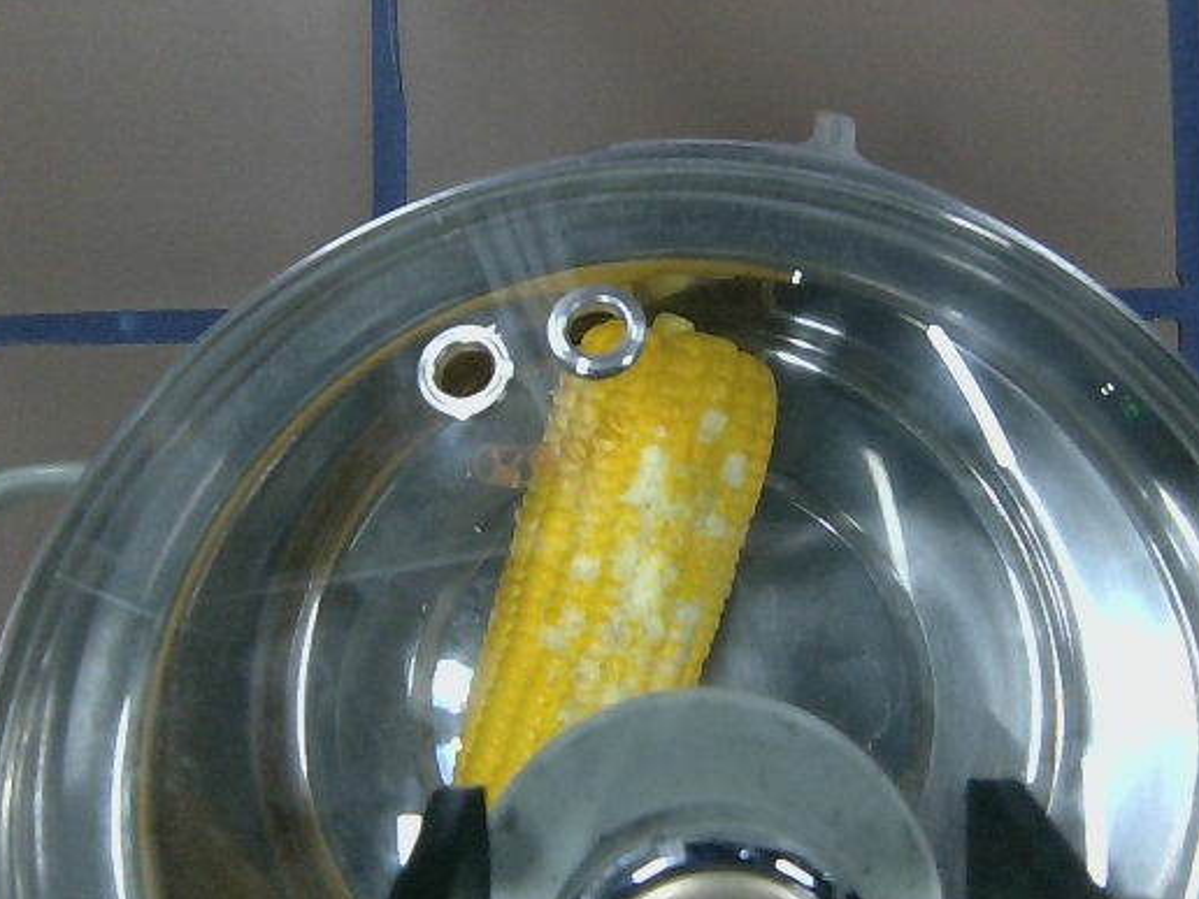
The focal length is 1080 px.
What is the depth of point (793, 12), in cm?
32.5
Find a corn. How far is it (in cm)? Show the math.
Pixel: (651, 456)
Endpoints: (514, 537), (723, 601)
Apparent span = √((723 − 514)² + (601 − 537)²) = 219 px
Real span ≈ 4.8 cm
Distance from the camera = focal length × real span / apparent span = 1080 × 4.8 / 219 = 23.7 cm
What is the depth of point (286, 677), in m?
0.25
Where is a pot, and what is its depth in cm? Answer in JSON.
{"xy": [1028, 567], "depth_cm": 24.4}
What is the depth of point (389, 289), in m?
0.20
